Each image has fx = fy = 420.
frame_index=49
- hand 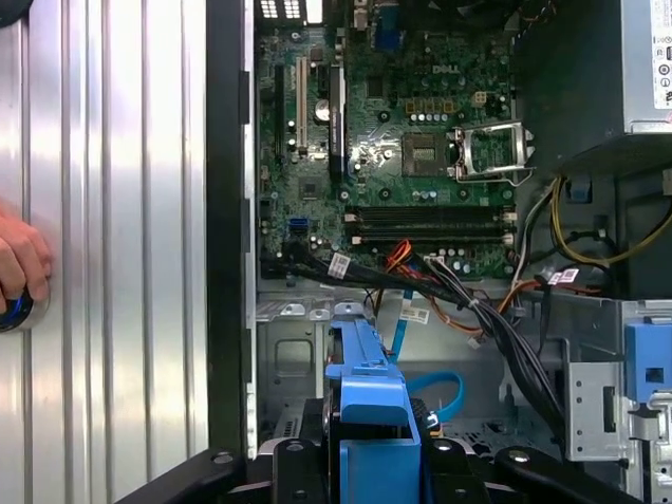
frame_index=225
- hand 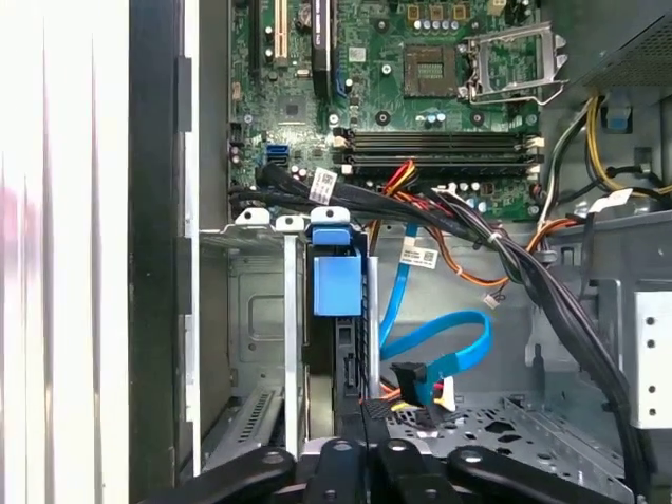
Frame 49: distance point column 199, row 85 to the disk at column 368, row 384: 39.3cm
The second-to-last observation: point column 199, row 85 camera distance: 42.0cm
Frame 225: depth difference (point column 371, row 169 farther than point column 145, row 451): 14.0cm
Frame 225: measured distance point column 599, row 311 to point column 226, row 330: 29.5cm
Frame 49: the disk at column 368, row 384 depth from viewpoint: 11.9cm
